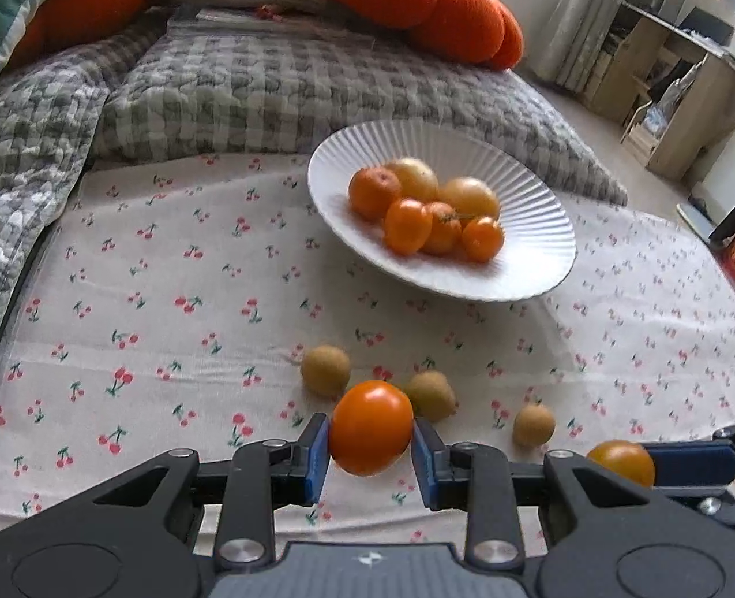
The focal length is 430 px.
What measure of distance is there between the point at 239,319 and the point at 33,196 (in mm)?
187

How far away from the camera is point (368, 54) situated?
0.424 meters

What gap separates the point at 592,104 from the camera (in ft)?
6.513

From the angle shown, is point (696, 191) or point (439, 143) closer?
point (439, 143)

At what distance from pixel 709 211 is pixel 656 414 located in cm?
192.8

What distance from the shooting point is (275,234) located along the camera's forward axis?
30.7 cm

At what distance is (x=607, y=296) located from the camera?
35.5cm

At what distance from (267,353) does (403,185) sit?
6.12 inches

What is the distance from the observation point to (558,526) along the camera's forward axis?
71mm

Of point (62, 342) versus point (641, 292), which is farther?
point (641, 292)

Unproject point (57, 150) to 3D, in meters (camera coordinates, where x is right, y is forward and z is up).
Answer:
(-0.247, 0.264, 0.123)

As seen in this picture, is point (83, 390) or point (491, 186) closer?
point (83, 390)

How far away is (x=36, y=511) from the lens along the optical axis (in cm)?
14.8

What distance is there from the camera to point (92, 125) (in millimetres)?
280

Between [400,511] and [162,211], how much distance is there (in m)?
0.261

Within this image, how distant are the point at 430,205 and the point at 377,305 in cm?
8.4

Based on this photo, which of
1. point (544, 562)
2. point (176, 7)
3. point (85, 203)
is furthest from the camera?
point (176, 7)

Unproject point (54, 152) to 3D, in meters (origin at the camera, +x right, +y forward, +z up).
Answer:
(-0.249, 0.262, 0.121)

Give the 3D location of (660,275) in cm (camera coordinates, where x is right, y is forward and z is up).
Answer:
(33.2, 40.7, 3.2)

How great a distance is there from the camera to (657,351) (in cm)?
32.4

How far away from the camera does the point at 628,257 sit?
0.410 meters

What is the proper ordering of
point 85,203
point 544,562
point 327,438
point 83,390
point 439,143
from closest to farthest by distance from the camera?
1. point 544,562
2. point 327,438
3. point 83,390
4. point 85,203
5. point 439,143

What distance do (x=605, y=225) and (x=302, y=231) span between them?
0.342 meters
